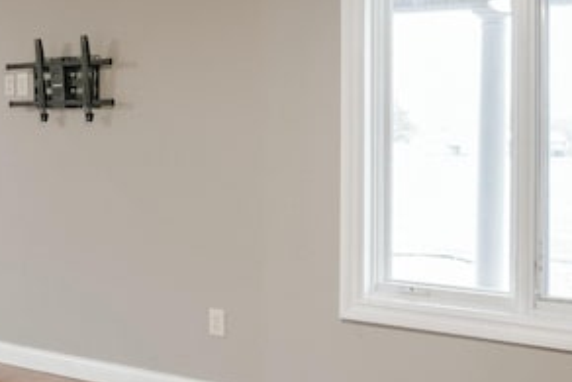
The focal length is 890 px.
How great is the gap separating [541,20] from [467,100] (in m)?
0.44

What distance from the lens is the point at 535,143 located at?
12.0 feet

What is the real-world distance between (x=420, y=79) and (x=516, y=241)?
2.55 ft

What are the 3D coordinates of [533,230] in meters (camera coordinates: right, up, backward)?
(0.95, -0.14, -3.68)

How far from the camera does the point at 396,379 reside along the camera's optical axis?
3902mm

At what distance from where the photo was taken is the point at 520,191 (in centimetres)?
368

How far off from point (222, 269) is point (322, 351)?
0.59 m

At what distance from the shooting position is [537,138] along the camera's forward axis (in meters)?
3.65

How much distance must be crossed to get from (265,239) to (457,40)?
47.7 inches

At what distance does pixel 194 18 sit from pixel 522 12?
1469mm

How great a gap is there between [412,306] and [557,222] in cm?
66

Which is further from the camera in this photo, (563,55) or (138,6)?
(138,6)

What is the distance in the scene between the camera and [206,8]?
4.15m

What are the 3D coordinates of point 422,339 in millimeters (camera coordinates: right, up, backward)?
(547, -604, -3846)

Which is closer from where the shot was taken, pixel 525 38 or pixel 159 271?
pixel 525 38

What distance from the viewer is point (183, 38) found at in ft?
13.9

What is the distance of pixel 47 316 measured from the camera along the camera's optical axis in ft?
15.5

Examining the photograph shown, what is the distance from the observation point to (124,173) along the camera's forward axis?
14.6 feet

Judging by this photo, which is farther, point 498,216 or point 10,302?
point 10,302

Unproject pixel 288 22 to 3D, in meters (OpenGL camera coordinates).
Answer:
(0.01, 0.75, -3.97)

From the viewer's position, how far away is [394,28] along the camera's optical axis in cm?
392
